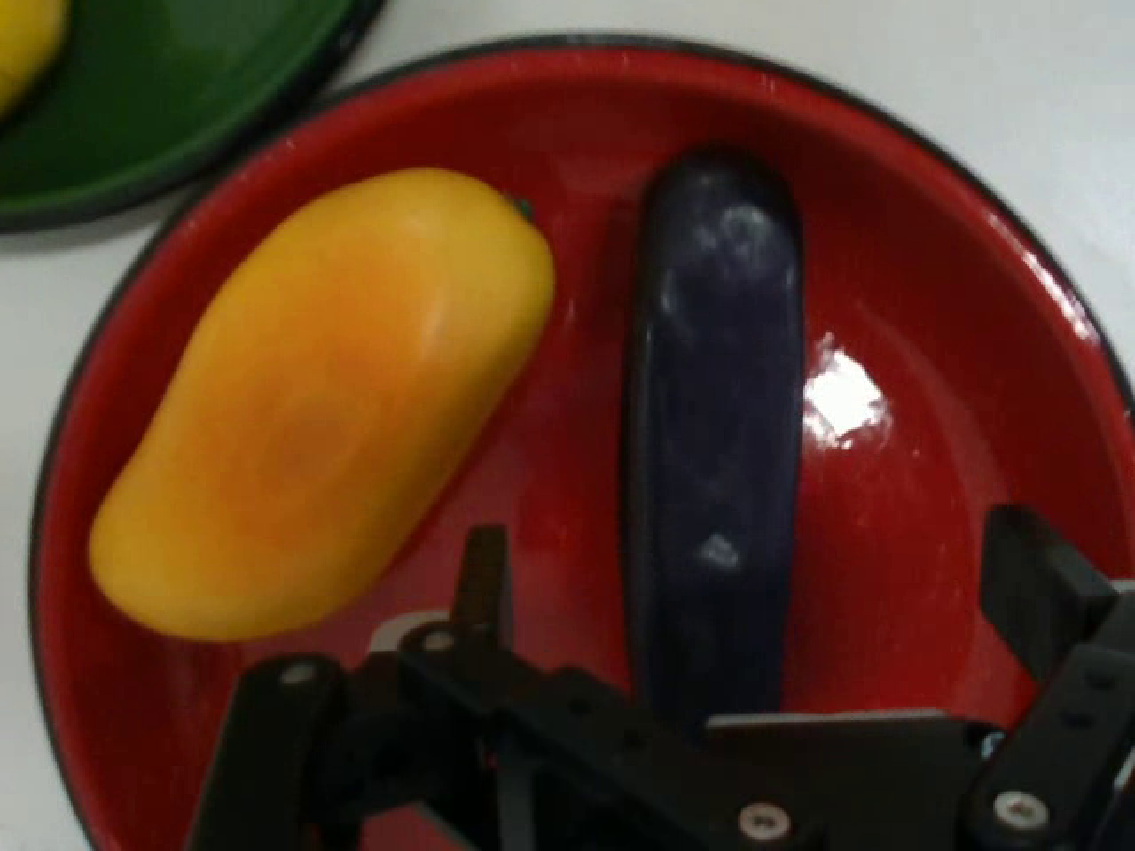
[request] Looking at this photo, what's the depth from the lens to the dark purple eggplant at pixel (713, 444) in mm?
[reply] 219 millimetres
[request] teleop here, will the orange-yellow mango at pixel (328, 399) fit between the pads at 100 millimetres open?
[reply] yes
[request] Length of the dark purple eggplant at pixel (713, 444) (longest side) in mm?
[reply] 117 millimetres
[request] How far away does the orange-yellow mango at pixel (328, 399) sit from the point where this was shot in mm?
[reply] 209 millimetres
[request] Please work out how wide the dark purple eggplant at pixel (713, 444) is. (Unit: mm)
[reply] 36 millimetres
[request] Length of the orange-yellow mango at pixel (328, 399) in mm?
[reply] 110 millimetres
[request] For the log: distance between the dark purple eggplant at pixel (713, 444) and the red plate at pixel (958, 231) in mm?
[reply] 68 millimetres
